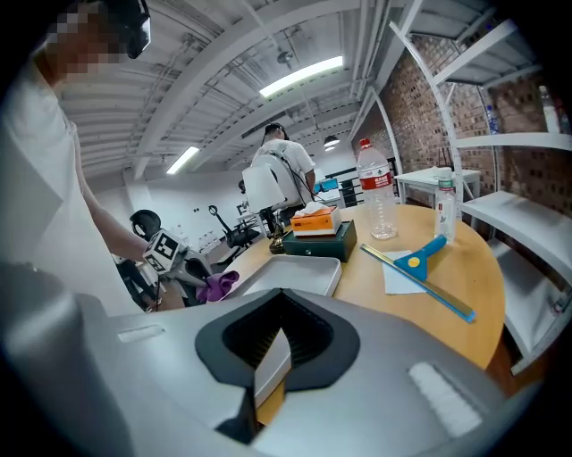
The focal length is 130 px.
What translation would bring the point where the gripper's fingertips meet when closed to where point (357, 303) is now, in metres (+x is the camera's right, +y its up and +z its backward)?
(0.137, -0.086, -0.098)

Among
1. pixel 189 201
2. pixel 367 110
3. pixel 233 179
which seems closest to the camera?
pixel 367 110

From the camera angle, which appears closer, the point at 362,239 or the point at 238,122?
the point at 362,239

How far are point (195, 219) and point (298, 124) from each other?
3.58 meters

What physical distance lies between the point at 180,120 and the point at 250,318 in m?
2.86

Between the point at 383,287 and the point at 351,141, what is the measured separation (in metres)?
4.83

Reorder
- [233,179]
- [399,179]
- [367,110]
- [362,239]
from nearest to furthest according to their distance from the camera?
1. [362,239]
2. [399,179]
3. [367,110]
4. [233,179]

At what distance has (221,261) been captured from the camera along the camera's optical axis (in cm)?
78.9

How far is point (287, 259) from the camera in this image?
16.02 inches

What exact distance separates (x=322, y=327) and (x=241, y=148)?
13.863 feet

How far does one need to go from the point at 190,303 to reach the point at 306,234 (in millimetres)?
797

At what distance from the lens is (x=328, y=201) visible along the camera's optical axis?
1160 mm

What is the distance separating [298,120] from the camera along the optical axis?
278.1cm

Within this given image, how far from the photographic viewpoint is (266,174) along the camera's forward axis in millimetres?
474

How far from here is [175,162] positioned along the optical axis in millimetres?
1956

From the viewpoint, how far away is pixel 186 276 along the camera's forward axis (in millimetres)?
288

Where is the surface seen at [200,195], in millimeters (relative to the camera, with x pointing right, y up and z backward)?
(-2288, 794, -3276)

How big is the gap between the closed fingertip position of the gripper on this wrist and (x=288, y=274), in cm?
25.6

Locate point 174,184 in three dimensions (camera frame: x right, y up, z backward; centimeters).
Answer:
(-275.6, 102.2, -274.8)

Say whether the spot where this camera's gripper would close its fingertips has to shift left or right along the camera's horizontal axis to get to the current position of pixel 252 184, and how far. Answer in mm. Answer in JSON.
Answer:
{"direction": "left", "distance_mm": 111}

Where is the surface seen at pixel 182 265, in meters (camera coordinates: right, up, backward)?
(-0.265, -0.105, -0.293)

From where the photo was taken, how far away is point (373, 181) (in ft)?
1.01

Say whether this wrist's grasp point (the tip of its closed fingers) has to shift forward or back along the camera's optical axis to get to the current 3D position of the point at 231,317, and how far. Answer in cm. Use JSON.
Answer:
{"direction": "back", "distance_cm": 4.4}

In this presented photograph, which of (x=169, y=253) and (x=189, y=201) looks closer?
(x=169, y=253)

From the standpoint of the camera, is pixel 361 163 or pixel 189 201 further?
pixel 189 201

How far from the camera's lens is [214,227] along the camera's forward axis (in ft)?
11.40

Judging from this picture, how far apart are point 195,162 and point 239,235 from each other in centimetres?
248.1
